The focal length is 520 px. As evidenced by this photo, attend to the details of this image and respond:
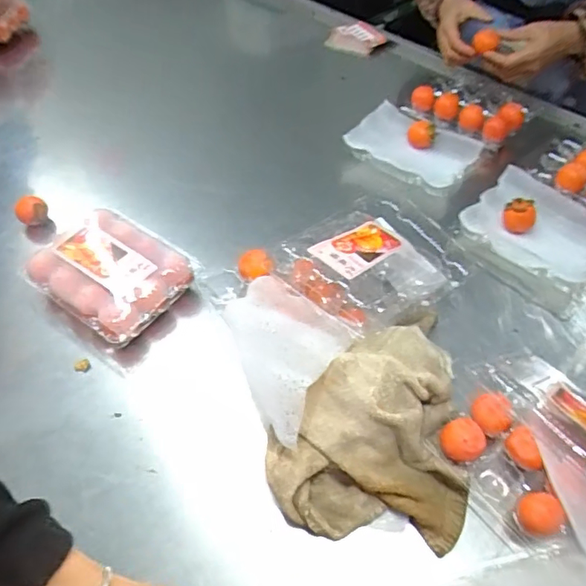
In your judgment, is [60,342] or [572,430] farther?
[60,342]

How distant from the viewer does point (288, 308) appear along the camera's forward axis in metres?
0.579

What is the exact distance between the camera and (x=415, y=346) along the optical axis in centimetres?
53.8

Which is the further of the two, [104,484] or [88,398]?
[88,398]

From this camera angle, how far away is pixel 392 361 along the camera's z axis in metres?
0.513

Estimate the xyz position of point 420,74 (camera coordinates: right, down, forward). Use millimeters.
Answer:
(257, -440, 1040)

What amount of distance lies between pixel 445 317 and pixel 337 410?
0.219 m

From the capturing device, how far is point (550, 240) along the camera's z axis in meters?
0.728

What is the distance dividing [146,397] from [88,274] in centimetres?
17.4

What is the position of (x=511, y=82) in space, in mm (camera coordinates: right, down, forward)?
(365, -351, 863)

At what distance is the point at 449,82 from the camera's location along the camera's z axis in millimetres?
974

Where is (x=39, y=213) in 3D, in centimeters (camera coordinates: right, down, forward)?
(-36.8, -11.5, 74.9)

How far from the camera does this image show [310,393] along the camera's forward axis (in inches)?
20.69

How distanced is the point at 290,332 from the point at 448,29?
0.661 m

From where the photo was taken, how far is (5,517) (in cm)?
33.7

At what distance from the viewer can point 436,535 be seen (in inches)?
18.86

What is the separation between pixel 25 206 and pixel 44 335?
0.209m

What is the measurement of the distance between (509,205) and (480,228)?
49 millimetres

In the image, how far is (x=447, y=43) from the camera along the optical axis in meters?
0.895

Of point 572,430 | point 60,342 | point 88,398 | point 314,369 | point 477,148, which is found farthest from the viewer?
point 477,148

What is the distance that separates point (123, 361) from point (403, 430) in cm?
34.0

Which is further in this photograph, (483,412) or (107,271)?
(107,271)

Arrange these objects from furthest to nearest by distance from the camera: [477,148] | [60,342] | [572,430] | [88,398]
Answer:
[477,148] → [60,342] → [88,398] → [572,430]
